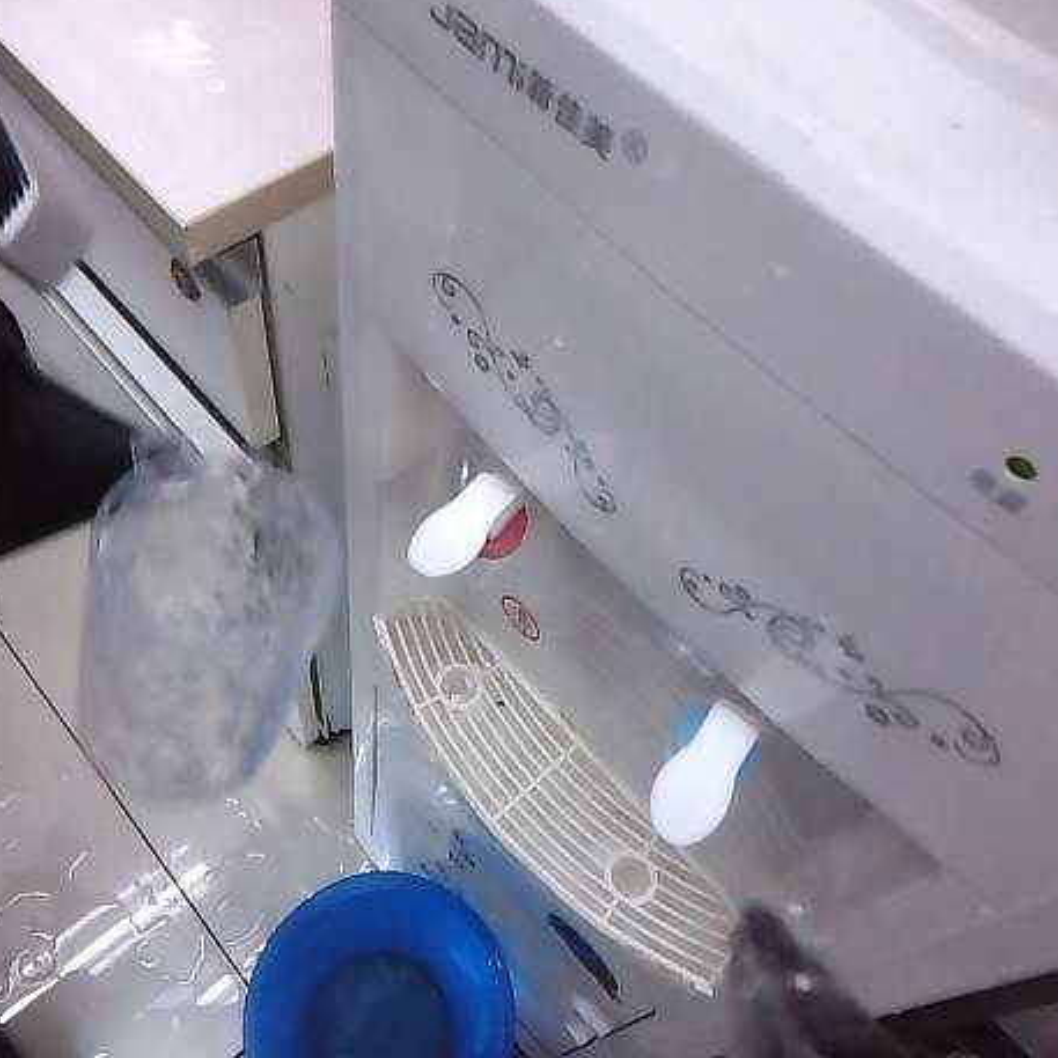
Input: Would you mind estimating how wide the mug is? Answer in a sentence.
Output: The real width of the mug is roughly 0.072 m.
